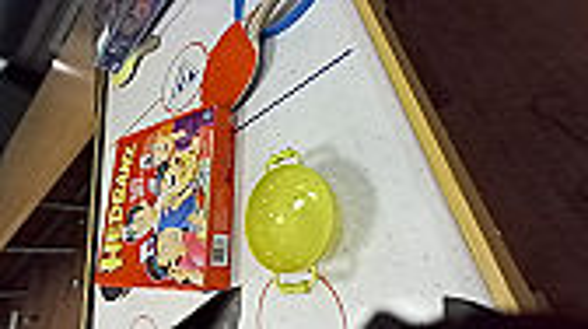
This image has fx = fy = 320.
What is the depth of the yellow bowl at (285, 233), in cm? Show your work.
True size ≈ 11.4 cm
Endpoints: (266, 268), (317, 176)
Apparent size = √((317 - 266)² + (268 - 176)²) = 105 px
Depth = focal length × true size / apparent size = 320 × 11.4 / 105 = 34.7 cm
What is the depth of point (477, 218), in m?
0.264
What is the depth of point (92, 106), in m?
1.051
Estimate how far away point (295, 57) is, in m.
0.449
